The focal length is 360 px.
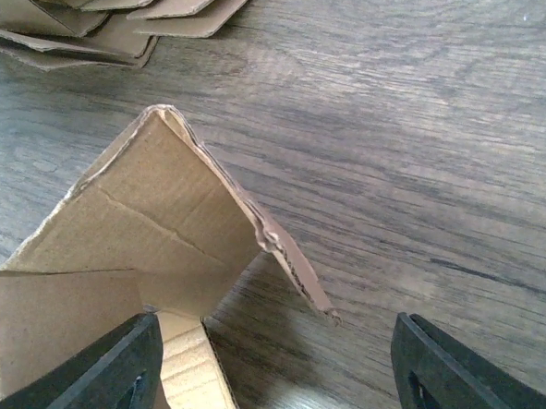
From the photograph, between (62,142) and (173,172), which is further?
(62,142)

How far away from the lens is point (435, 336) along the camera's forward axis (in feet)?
0.257

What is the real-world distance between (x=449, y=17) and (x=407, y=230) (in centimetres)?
10.7

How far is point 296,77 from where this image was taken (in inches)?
7.45

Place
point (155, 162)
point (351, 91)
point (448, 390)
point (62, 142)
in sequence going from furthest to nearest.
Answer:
point (62, 142), point (351, 91), point (155, 162), point (448, 390)

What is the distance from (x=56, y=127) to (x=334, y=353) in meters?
0.222

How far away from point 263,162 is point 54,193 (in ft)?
0.448

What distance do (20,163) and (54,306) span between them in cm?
19.3

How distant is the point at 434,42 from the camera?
17.0cm

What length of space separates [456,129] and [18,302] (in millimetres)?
166

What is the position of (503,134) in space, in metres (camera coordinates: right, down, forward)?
(0.095, -0.029, 0.148)

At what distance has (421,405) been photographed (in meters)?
0.080

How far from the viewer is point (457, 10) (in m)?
0.172

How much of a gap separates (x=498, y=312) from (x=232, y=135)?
0.142 m

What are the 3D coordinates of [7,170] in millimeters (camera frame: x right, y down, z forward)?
(-179, -23, 240)

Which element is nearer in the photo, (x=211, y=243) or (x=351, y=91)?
(x=211, y=243)

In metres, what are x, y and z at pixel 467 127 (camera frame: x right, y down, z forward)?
(0.083, -0.033, 0.153)

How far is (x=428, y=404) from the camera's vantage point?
0.079 metres

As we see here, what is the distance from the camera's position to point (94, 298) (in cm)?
10.0

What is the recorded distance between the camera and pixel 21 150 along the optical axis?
24.1 cm

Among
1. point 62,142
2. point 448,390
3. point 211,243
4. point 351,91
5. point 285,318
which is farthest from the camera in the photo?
point 62,142

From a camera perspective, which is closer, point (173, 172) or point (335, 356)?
point (173, 172)

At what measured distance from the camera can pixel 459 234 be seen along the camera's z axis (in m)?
0.142
